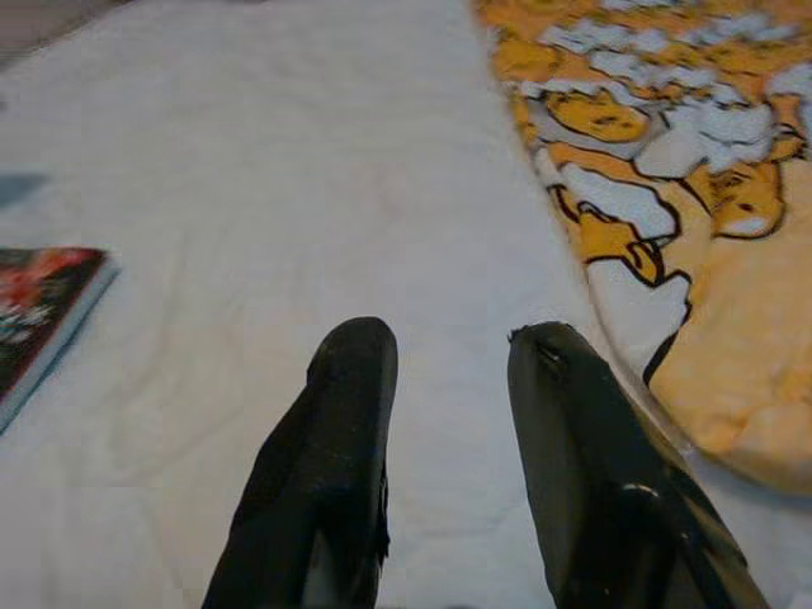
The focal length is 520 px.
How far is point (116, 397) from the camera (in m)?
0.305
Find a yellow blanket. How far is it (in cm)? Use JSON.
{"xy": [664, 111], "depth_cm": 56.9}
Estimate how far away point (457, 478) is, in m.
0.275
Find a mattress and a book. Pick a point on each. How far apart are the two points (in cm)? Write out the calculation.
Mattress: pixel (292, 168), depth: about 50.3 cm
Book: pixel (52, 286), depth: about 35.1 cm
Gap across the image: about 17.7 cm
Depth gap = 50.3 - 35.1 = 15.2 cm
Distance = sqrt(gap across the image^2 + depth gap^2) = sqrt(17.7^2 + 15.2^2) = 23.3 cm
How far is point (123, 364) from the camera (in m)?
0.321
